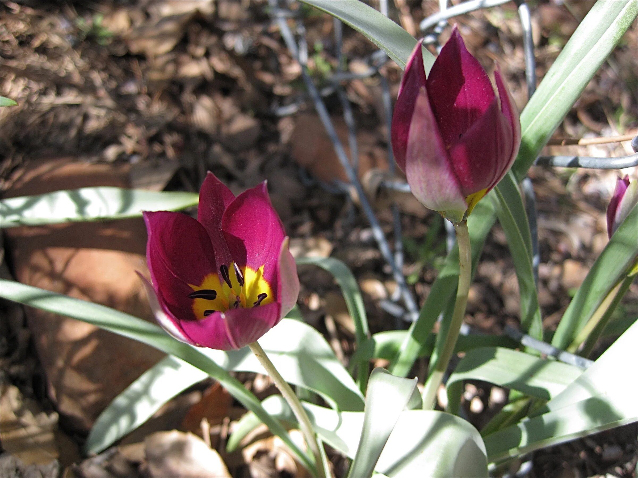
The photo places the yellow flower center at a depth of 16.5 cm.
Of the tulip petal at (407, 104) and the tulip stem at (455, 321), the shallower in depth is the tulip petal.
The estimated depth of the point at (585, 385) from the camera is 16.4 cm.
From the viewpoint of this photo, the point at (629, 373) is 15.6 cm away.
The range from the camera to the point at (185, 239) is 15.4 cm.
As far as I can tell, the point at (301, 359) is 19.1 cm from the camera.
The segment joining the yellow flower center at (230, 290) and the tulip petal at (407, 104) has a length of 6.6 cm.
